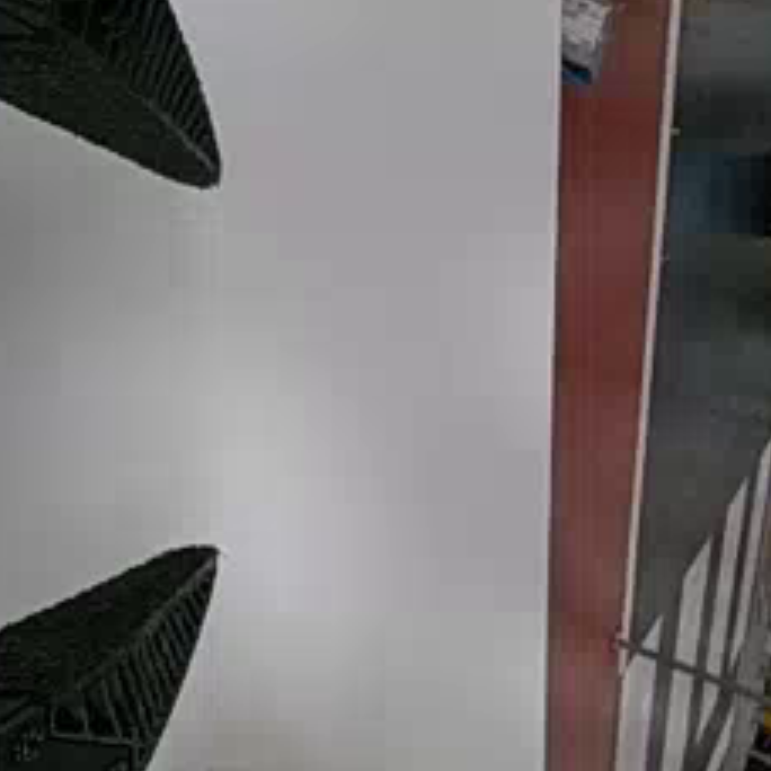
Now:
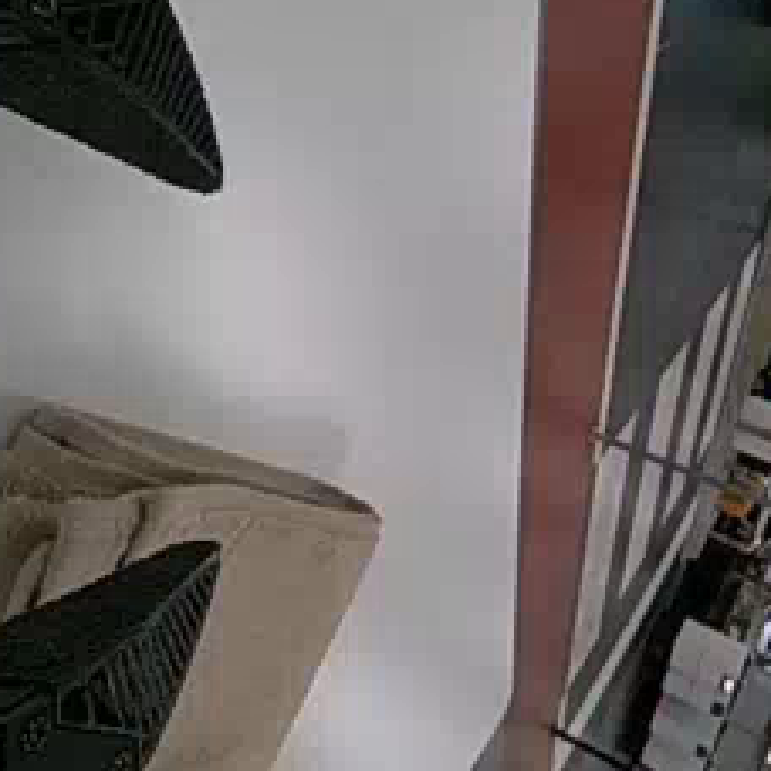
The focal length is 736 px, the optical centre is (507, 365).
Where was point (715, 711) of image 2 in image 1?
out of view
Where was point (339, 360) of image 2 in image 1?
[370, 607]
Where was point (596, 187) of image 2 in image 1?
[610, 389]
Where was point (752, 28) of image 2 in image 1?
[747, 240]
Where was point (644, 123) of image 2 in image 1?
[652, 328]
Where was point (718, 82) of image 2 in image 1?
[720, 288]
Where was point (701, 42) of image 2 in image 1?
[701, 254]
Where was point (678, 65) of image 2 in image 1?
[681, 275]
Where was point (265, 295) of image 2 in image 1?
[304, 551]
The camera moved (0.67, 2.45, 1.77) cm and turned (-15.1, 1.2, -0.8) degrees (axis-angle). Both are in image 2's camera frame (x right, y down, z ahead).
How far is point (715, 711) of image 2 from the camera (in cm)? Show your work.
Match in image 1: out of view, so can't triangulate
Estimated depth ≈ 626.8 cm
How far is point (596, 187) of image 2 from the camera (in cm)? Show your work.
Match in image 1: (610, 389)
Lens distortion: small
Corrected for the turn = (610, 389) rotated by (15.1, -1.2, 0.8) degrees = (598, 194)
Shift in y = 194 - 187 = 7 px, too small to triangulate
Estimated depth ≈ 272.1 cm
